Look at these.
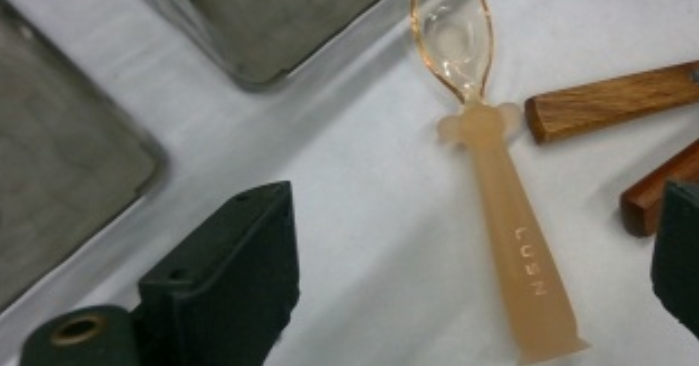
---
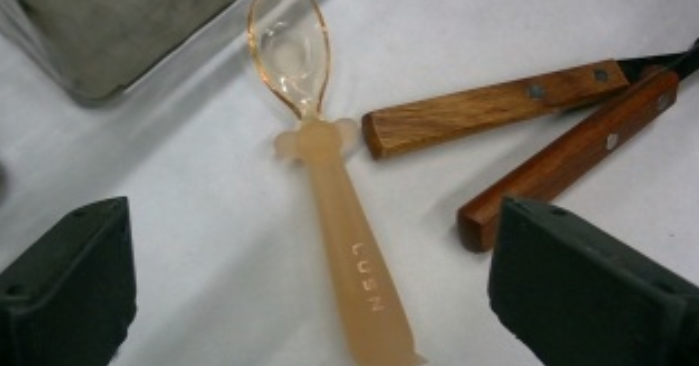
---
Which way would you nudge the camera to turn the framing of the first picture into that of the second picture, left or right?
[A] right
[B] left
[A]
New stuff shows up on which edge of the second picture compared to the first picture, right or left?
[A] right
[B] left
[A]
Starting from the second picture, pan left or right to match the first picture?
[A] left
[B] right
[A]
